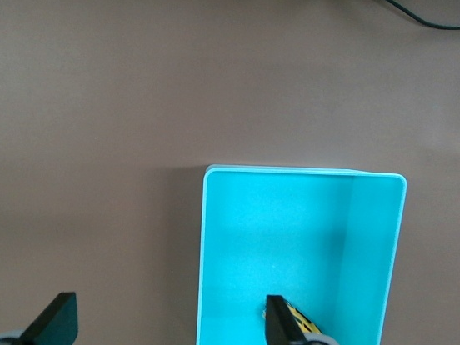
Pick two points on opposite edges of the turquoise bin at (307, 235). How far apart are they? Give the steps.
True size ≈ 25.1 cm
Edges: (200, 273), (389, 281)
Size in pixels = √((389 - 200)² + (281 - 273)²) = 189 px
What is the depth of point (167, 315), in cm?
50.3
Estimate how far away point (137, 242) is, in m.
0.480
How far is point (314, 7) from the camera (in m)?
0.430
